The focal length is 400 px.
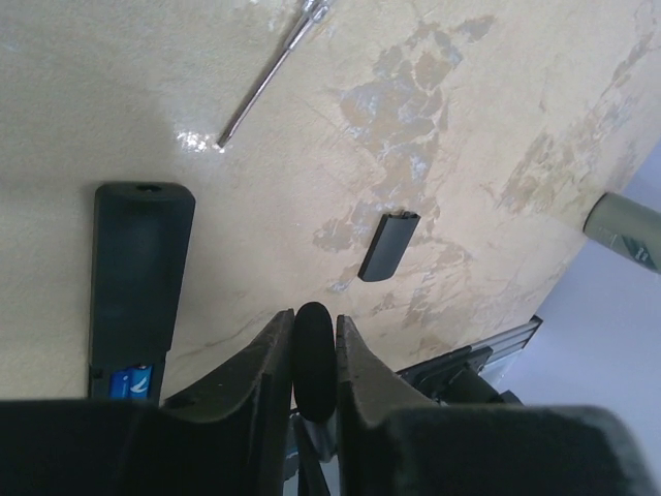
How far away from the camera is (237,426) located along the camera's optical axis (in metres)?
0.052

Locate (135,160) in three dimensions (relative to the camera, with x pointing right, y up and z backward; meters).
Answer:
(-0.081, 0.037, -0.161)

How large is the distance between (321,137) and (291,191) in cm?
3.3

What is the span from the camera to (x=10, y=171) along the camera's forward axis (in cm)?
13.8

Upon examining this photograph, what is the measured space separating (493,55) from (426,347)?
1.099 feet

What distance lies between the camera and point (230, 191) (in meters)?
0.197

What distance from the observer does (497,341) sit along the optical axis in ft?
2.196

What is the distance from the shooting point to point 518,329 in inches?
28.32

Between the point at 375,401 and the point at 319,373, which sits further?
the point at 319,373

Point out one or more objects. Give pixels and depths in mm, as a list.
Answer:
- thin metal rod (271, 74): 174 mm

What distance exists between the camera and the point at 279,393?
93 mm

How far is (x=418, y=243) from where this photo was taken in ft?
1.097

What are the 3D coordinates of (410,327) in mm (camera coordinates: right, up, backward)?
(77, -80, -423)

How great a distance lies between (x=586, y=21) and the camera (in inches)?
11.87

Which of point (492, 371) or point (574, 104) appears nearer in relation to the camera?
point (574, 104)

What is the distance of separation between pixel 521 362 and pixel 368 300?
1.987 ft

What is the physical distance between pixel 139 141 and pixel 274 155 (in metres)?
0.063

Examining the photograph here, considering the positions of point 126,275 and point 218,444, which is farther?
point 126,275
